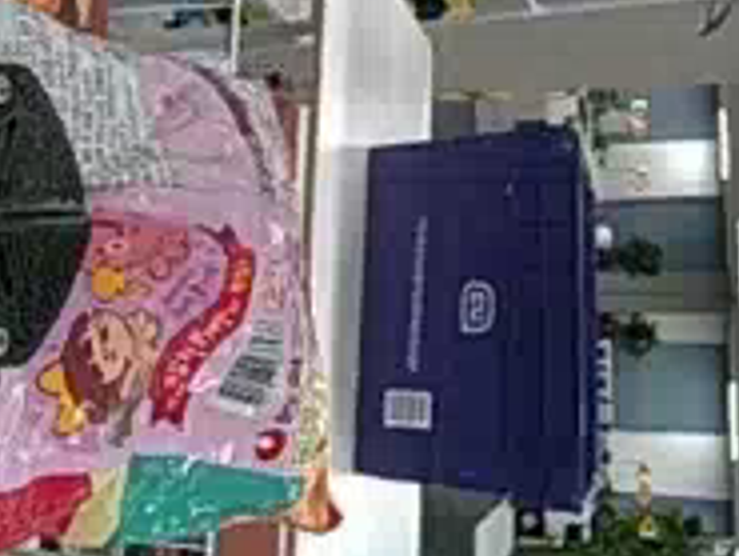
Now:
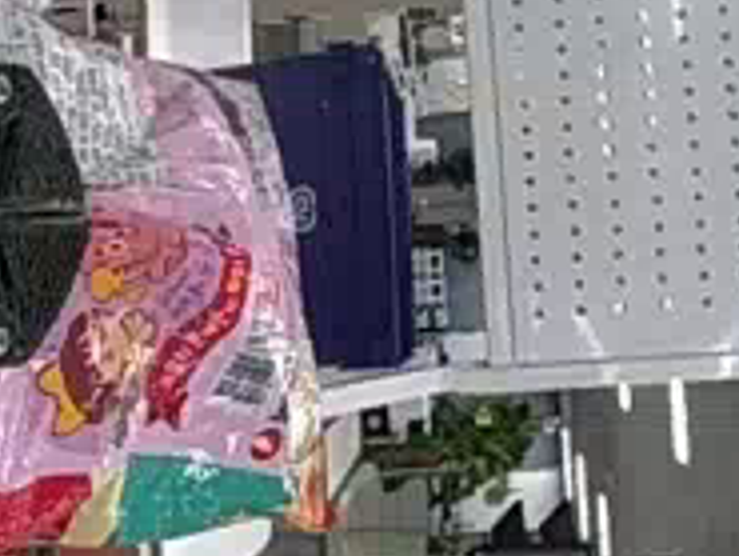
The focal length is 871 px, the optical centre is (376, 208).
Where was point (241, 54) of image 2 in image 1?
[419, 127]
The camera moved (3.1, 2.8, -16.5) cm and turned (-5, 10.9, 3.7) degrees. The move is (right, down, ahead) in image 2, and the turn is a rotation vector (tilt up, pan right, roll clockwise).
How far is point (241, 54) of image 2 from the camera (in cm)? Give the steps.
In image 1: (419, 127)
Lens distortion: small
Without the rotation = (419, 127) rotated by (5, -10.9, -3.7) degrees = (244, 51)
Disparity in x = 244 - 241 = 3 px, too small to triangulate
Depth by eye ≈ 178.9 cm
